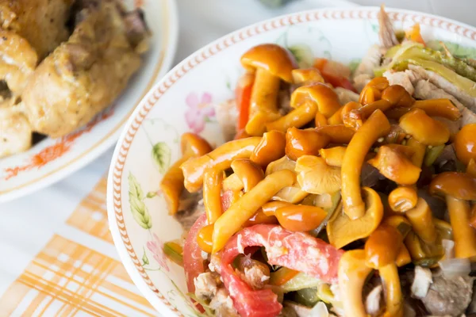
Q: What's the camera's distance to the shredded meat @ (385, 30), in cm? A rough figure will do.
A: Depth: 35 cm.
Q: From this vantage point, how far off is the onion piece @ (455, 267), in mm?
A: 262 mm.
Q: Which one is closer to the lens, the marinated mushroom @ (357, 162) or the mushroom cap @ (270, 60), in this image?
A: The marinated mushroom is closer to the camera.
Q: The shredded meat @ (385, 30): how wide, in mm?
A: Just about 7 mm.
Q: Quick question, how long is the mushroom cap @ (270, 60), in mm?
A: around 26 mm
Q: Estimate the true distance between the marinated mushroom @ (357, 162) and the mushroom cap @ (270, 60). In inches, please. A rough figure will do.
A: Straight line: 4 in.
